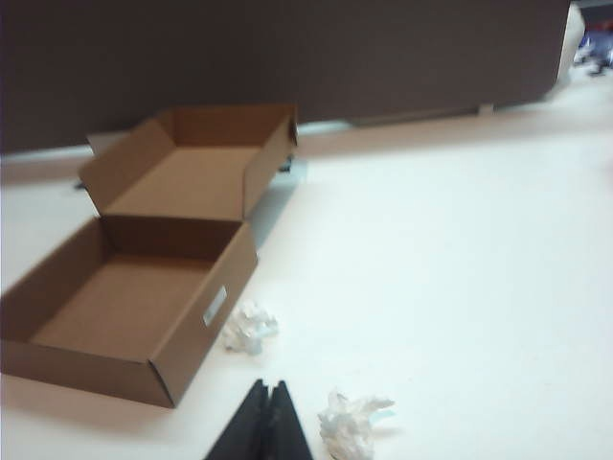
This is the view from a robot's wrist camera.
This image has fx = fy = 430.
**Should the hand be moved left or right to match up with the low brown cardboard paper box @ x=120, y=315?**
left

**Check: the white label lies to the left of the end effector?**
yep

**In gripper-forward terms, how far away is the white label from the tips?**
approximately 261 mm

**How far to go forward till I'm level with the low brown cardboard paper box?**
approximately 277 mm

